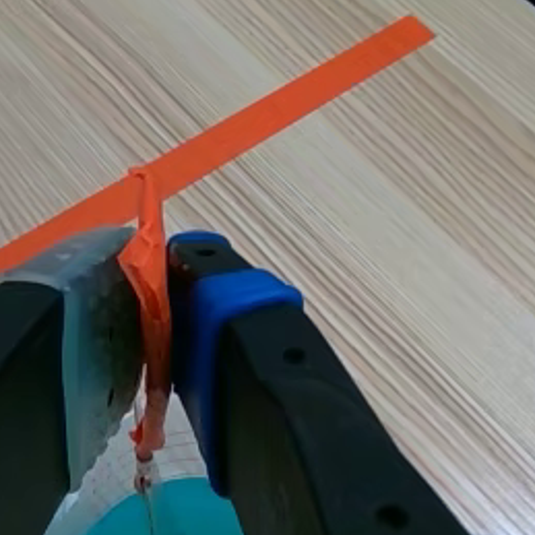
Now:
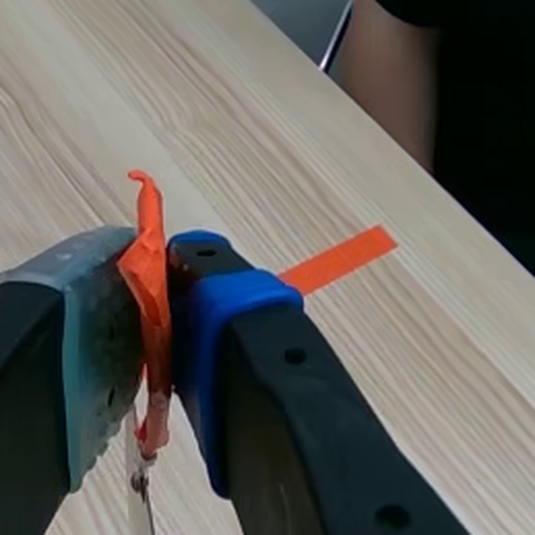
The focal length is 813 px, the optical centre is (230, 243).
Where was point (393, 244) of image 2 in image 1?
[431, 35]
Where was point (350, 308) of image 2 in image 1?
[387, 112]
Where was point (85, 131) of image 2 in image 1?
out of view
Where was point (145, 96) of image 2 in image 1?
out of view
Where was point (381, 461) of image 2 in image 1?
on the gripper
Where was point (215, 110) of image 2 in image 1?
out of view
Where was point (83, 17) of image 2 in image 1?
out of view
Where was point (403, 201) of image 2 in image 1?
out of view
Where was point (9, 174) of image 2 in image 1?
out of view
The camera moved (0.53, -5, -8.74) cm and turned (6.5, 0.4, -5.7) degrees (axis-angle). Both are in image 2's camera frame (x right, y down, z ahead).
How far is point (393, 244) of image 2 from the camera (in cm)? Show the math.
Same point in image 1: (431, 35)
Lens distortion: small
Without the rotation = (431, 35) rotated by (-6.5, -0.4, 5.7) degrees = (436, 151)
Disparity in y = 151 − 244 = -93 px
Pixels from centre = 151 − 243 = -92 px
Depth = (focal length × move down − pixels from centre × move ahead) / disparity = (813 × (-5) − (-92) × (-8.74)) / (-93) = (-4065 − 804.08) / (-93) = -4869.08 / (-93) = 52.4 cm
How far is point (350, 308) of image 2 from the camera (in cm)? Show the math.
Same point in image 1: (387, 112)
Lens distortion: small
Without the rotation = (387, 112) rotated by (-6.5, -0.4, 5.7) degrees = (387, 221)
Disparity in y = 221 − 308 = -87 px
Pixels from centre = 221 − 243 = -22 px
Depth = (focal length × move down − pixels from centre × move ahead) / disparity = (813 × (-5) − (-22) × (-8.74)) / (-87) = (-4065 − 192.28) / (-87) = -4257.28 / (-87) = 48.9 cm
